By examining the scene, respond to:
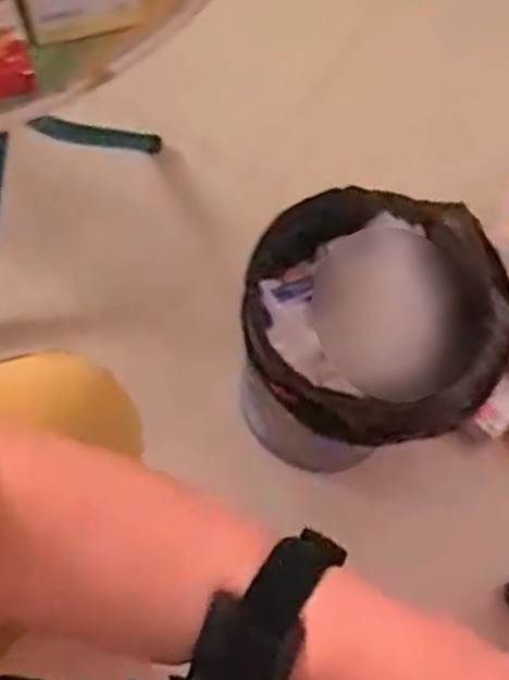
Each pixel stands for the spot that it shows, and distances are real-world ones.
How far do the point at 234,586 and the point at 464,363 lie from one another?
43.8 centimetres

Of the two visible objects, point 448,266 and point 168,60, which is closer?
point 448,266

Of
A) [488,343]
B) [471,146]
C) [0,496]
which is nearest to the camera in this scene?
[0,496]

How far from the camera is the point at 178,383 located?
38.75 inches

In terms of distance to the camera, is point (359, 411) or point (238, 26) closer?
point (359, 411)

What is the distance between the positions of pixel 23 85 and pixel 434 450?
650 mm

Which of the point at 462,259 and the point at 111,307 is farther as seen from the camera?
the point at 111,307

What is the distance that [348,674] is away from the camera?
309mm

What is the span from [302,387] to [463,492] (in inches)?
12.81

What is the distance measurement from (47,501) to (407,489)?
70.7 cm

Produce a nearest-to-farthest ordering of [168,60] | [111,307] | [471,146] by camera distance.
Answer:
1. [111,307]
2. [168,60]
3. [471,146]

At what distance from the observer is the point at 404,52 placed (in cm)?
153.2

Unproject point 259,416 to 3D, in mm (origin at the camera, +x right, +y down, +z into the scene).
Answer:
(4, 78, 854)

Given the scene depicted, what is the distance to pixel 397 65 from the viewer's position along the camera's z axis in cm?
155.3

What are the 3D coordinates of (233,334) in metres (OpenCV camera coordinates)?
(-0.027, -0.007, 0.989)

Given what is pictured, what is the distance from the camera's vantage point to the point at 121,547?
326mm

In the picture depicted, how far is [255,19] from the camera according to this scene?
1263 mm

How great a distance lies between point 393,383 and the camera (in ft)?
2.360

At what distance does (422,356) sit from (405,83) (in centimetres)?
102.3

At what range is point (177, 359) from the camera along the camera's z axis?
984mm

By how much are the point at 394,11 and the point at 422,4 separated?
4.9 cm

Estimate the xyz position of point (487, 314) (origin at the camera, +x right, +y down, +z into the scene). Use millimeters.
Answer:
(198, -23, 720)

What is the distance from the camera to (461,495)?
0.964 meters
